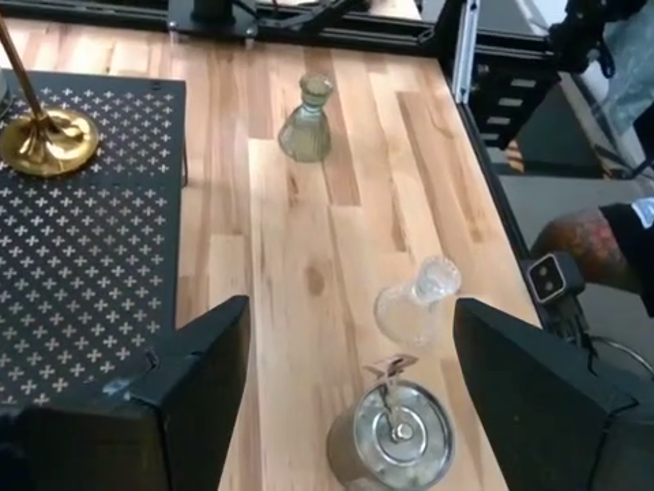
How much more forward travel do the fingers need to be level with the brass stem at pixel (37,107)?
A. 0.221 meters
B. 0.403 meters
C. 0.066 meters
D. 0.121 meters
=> A
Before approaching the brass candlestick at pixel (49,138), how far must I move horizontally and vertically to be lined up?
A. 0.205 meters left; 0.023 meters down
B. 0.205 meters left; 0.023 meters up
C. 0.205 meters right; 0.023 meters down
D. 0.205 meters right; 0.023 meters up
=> B
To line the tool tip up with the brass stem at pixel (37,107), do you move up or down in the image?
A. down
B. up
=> B
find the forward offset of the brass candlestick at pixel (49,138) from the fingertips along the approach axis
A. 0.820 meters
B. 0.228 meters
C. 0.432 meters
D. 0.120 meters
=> B
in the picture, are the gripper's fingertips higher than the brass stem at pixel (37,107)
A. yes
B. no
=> B
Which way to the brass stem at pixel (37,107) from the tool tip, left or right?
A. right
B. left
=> B
